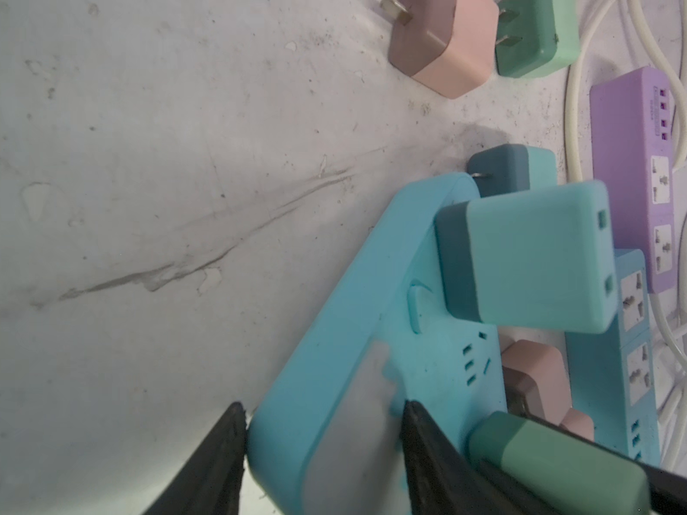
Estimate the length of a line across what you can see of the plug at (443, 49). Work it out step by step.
Actual size ~ 5.1 cm
Edges: (389, 49), (493, 49)
Size in pixels = 493 - 389 = 104 px
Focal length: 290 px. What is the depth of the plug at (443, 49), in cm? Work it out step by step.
Depth = focal length * actual size / size in pixels = 290 * 5.1 / 104 = 14.2 cm
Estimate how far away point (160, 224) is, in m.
0.105
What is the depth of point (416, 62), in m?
0.140
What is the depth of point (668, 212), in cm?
23.0
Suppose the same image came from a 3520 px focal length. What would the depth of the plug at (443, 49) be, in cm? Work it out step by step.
Depth = focal length * actual size / size in pixels = 3520 * 5.1 / 104 = 172.6 cm
